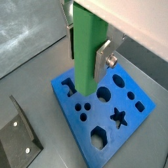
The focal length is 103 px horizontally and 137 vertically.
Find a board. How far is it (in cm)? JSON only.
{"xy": [134, 115], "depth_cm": 27.8}
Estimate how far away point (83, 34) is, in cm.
10.8
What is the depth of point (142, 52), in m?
0.40
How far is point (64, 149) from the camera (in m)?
0.28
